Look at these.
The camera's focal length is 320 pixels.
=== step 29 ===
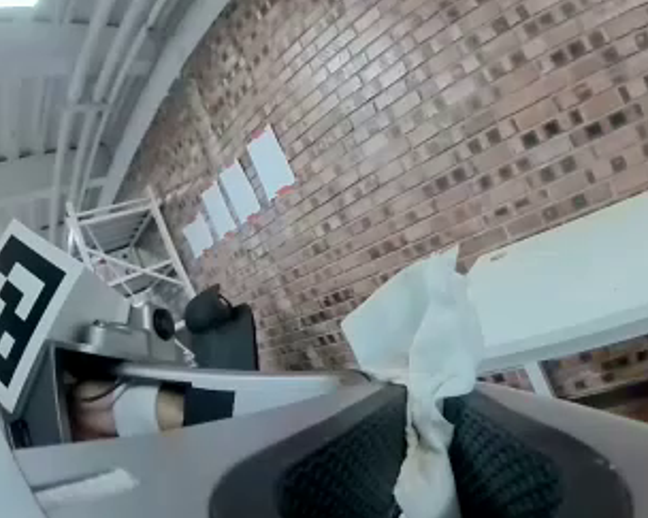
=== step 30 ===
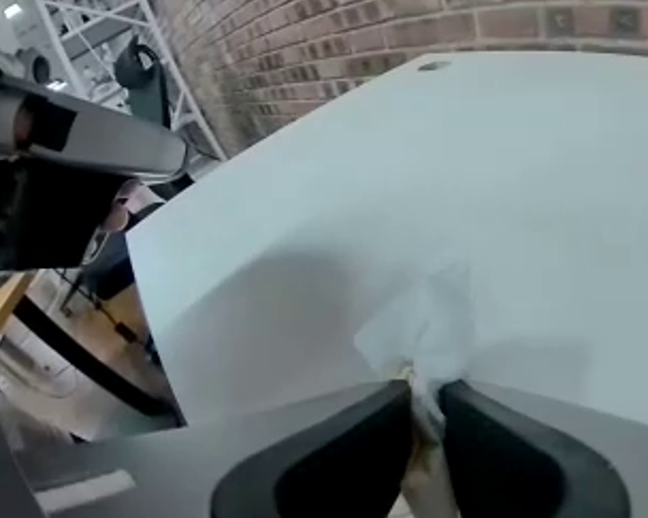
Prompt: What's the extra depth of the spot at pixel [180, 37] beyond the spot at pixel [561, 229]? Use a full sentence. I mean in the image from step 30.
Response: The additional distance from the camera to the spot at pixel [180, 37], beyond the spot at pixel [561, 229], is 151.7cm.

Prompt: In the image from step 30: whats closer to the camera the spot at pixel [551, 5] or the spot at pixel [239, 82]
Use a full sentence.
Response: Measured from the camera, the closer of the spot at pixel [551, 5] and the spot at pixel [239, 82] is the spot at pixel [551, 5].

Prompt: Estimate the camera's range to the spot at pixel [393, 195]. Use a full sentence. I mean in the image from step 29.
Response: From the lens, the spot at pixel [393, 195] is about 115.2cm away.

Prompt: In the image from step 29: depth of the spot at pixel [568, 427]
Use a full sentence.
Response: In camera coordinates, the spot at pixel [568, 427] has a depth of 6.0cm.

